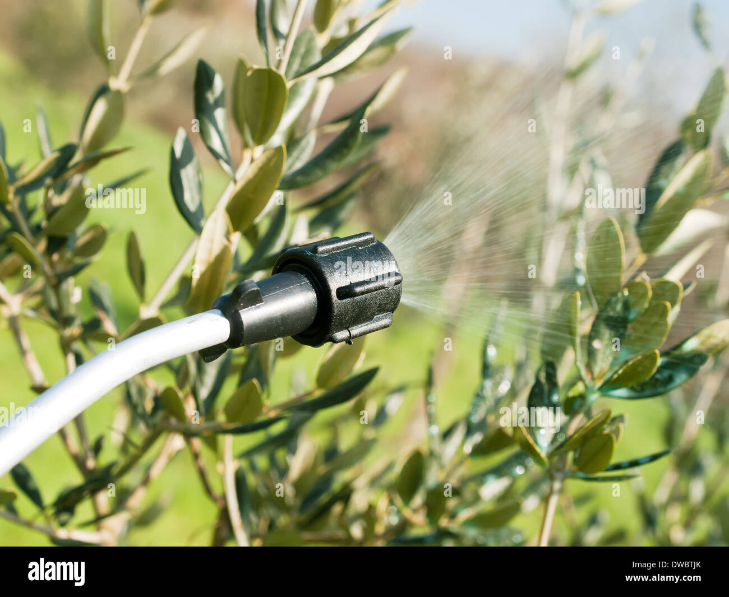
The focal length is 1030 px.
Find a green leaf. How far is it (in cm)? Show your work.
Pixel: (212, 114)
Edges: (202, 60), (231, 176)
Apparent size = sqrt((231 - 202)^2 + (176 - 60)^2) = 120 px
Actual size ≈ 4.7 cm
Depth = focal length * actual size / apparent size = 1030 * 4.7 / 120 = 40.3 cm
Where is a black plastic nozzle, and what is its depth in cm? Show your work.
Pixel: (315, 295)
Edges: (199, 352), (398, 269)
Apparent size = sqrt((398 - 199)^2 + (352 - 269)^2) = 216 px
Actual size ≈ 7.0 cm
Depth = focal length * actual size / apparent size = 1030 * 7.0 / 216 = 33.4 cm
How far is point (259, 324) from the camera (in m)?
0.32
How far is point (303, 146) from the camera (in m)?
0.42
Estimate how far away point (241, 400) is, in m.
0.39
